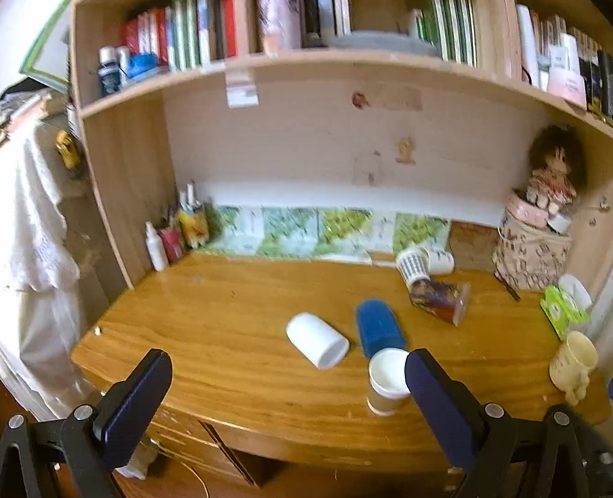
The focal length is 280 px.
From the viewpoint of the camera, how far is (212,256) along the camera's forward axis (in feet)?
2.476

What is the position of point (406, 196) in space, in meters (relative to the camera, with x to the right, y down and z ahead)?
(0.264, -0.141, 0.697)

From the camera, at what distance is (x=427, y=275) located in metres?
0.575

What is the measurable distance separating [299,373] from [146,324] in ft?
1.145

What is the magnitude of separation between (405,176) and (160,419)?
2.608 ft

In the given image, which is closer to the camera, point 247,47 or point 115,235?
point 247,47

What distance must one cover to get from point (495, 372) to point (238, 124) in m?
0.810

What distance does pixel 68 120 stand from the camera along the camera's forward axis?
40.5 cm

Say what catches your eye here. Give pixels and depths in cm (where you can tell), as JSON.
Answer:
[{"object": "dark patterned cup", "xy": [439, 300], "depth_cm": 49.3}, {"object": "green tissue pack", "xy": [565, 309]}, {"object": "brown paper cup", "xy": [387, 378], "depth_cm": 32.8}, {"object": "white cloth", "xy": [12, 249]}, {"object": "wooden desk", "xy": [216, 322], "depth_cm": 53.1}, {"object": "bookshelf", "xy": [331, 71]}]

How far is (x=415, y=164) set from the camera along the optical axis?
651 mm

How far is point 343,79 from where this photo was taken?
579 millimetres

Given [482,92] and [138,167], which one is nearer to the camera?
[482,92]

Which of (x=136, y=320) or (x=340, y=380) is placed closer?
(x=340, y=380)

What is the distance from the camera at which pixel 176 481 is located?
72.3 centimetres

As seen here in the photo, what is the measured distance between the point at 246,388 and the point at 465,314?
46.8 centimetres

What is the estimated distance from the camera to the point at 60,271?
1.487 feet

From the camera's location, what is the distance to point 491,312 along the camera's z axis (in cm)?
52.8

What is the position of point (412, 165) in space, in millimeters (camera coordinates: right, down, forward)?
(268, -213, 654)
